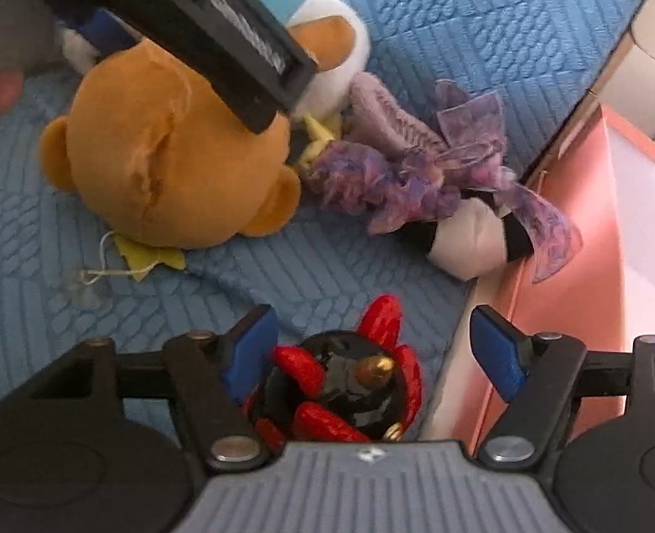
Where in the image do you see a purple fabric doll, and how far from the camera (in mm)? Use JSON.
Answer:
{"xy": [417, 172], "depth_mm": 272}

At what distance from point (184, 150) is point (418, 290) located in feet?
0.581

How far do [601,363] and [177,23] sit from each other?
0.450 ft

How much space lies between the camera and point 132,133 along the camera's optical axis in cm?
17.6

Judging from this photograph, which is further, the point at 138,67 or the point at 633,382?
the point at 138,67

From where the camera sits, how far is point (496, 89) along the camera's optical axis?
1.038 ft

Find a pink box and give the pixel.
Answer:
[574,217]

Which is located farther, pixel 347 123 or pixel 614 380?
pixel 347 123

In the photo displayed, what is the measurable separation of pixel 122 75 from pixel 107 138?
0.090 ft

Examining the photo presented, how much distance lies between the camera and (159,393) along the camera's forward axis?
93 millimetres

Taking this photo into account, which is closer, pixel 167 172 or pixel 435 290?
pixel 167 172

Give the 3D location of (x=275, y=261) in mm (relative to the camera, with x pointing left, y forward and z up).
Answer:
(32, 282, 3)

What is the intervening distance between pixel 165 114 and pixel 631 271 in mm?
418

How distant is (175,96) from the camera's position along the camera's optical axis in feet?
0.575

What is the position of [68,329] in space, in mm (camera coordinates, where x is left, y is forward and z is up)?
(133, 213, -35)

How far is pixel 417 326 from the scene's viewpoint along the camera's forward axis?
284 mm

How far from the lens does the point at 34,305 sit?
0.213m

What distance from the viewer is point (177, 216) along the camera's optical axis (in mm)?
206

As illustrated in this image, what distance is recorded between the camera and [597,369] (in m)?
0.086
